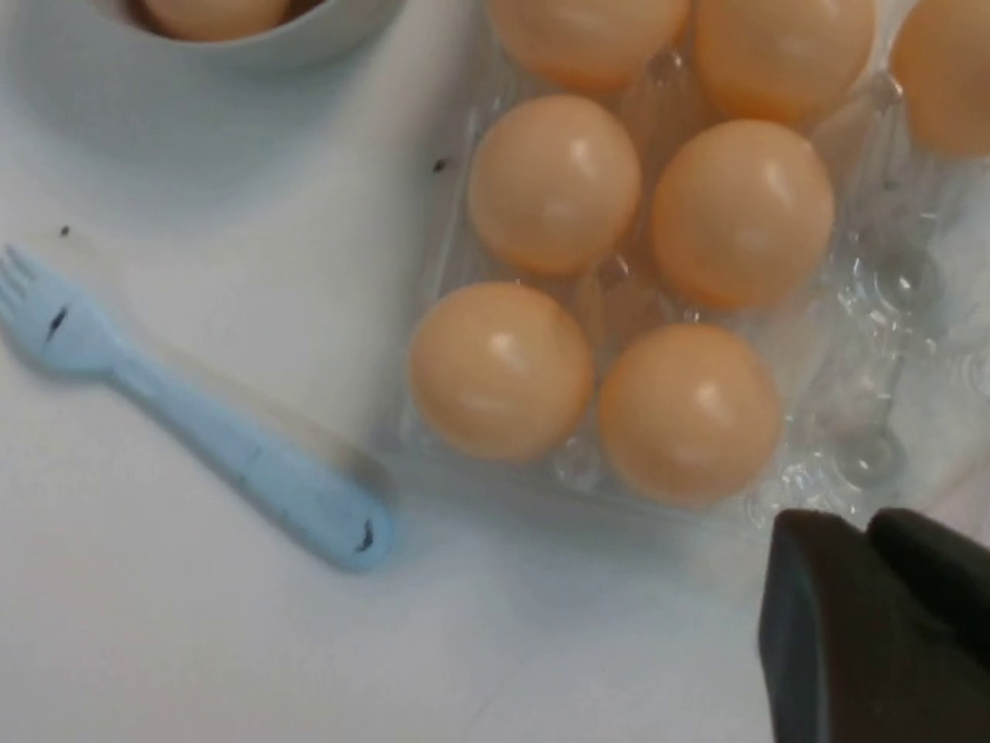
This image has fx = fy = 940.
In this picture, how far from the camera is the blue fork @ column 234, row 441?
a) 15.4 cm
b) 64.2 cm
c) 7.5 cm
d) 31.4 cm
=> d)
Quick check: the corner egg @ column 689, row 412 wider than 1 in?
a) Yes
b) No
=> a)
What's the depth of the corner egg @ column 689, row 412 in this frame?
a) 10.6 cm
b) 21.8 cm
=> b)
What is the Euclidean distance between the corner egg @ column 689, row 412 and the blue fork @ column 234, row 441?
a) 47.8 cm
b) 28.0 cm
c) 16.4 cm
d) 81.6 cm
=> c)
